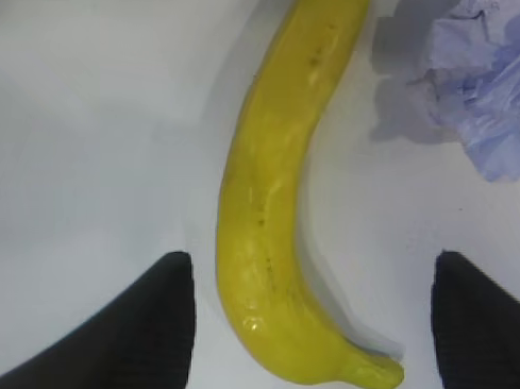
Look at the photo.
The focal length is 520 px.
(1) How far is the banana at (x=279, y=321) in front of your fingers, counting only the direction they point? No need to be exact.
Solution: roughly 7 cm
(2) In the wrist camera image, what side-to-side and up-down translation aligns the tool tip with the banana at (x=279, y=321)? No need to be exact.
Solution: left 1 cm; down 7 cm
